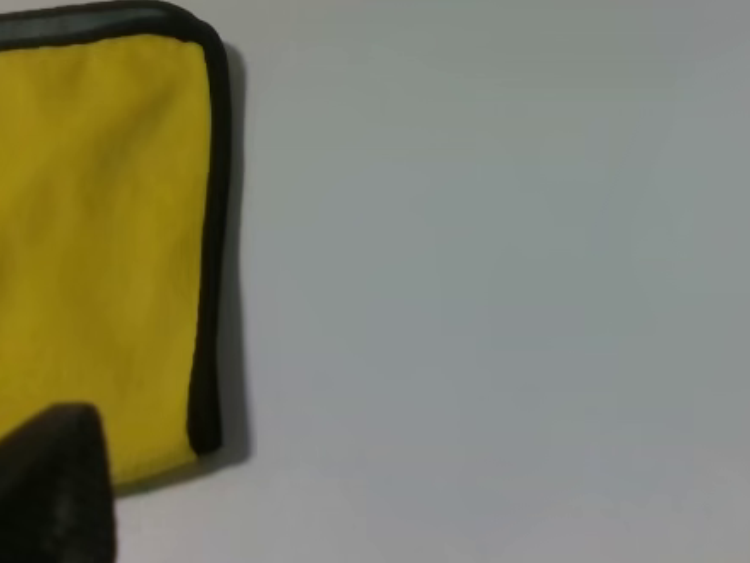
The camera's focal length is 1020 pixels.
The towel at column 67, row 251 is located 36 centimetres from the end effector's fingertips.
